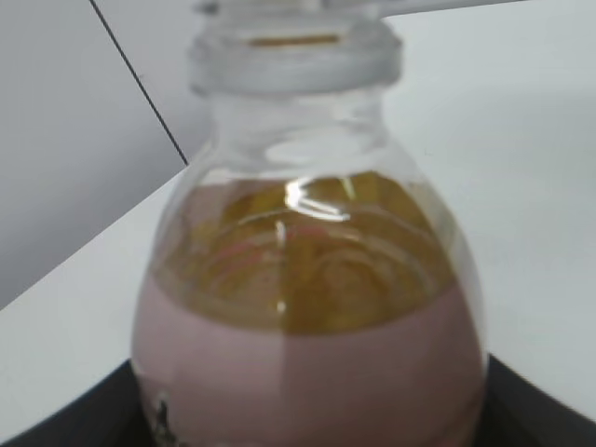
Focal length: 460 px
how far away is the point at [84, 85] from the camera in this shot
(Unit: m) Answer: 0.557 metres.
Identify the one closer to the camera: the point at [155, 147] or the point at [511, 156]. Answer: The point at [511, 156].
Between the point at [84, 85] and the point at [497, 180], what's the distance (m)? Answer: 0.478 metres.
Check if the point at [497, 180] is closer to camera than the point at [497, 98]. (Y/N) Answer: Y.
